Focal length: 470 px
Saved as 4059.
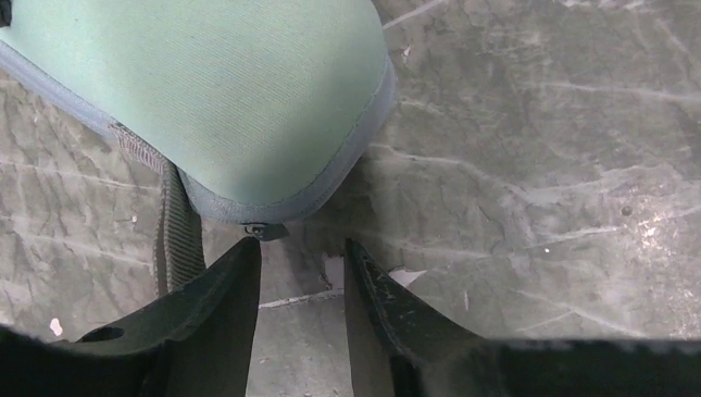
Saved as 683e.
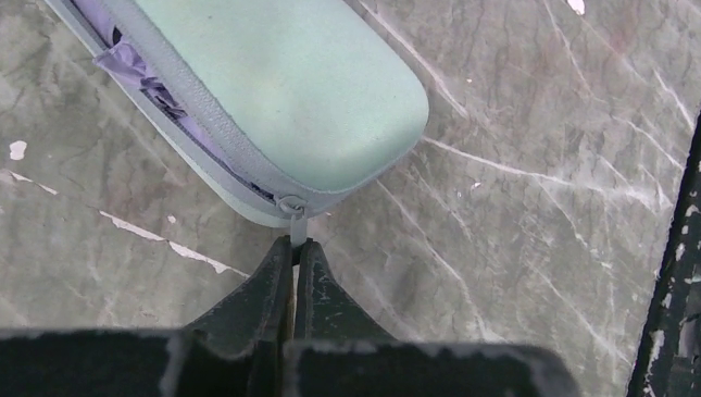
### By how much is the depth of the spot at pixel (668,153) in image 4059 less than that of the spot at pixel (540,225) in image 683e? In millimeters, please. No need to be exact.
63 mm

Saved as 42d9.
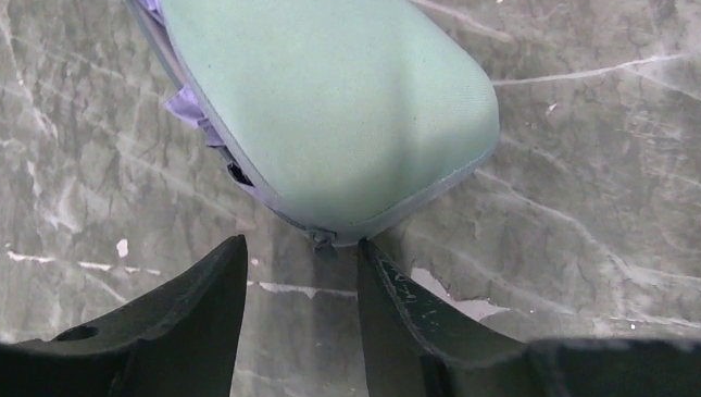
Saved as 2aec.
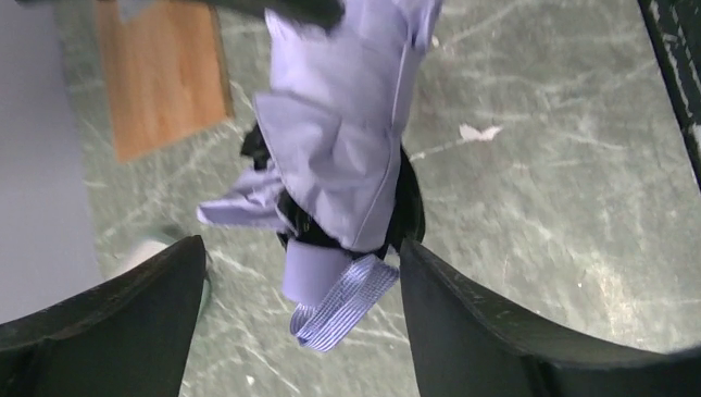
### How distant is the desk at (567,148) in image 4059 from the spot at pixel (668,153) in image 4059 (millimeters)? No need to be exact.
approximately 26 mm

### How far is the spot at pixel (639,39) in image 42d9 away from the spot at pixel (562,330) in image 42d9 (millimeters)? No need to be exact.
approximately 102 mm

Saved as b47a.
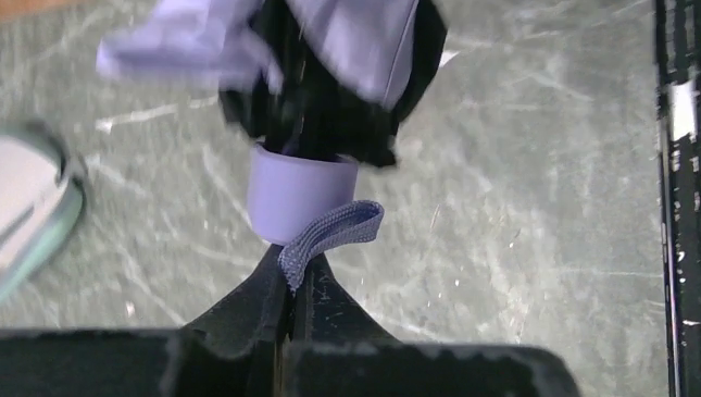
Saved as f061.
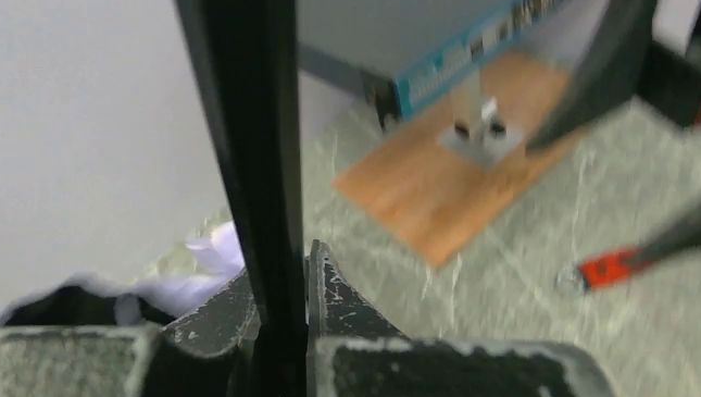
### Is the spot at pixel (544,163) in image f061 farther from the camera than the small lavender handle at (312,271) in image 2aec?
yes

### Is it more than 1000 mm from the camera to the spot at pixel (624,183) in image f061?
no

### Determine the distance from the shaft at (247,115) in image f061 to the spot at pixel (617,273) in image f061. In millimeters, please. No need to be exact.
approximately 641 mm

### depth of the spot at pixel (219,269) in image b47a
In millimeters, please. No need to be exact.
approximately 397 mm

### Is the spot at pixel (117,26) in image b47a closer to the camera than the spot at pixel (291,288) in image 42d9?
no

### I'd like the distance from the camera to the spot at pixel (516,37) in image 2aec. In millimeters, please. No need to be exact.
approximately 353 mm

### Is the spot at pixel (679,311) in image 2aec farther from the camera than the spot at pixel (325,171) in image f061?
no

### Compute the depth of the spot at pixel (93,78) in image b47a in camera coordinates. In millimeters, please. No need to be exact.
approximately 411 mm

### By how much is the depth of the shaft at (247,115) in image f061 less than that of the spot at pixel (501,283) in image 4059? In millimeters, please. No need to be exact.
105 mm

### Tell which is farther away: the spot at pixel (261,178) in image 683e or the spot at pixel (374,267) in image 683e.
the spot at pixel (374,267) in image 683e

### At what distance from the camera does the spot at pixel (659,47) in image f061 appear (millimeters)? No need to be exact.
approximately 268 mm

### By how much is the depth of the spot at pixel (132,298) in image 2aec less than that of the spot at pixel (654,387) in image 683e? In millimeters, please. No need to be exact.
108 mm

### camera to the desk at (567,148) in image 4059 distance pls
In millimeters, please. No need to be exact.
approximately 144 mm

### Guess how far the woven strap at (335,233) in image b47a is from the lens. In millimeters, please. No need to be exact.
approximately 128 mm

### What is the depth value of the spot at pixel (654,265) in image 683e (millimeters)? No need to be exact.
approximately 209 mm

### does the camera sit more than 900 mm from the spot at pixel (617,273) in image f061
no

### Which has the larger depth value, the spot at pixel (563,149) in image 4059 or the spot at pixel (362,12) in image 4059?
the spot at pixel (563,149) in image 4059

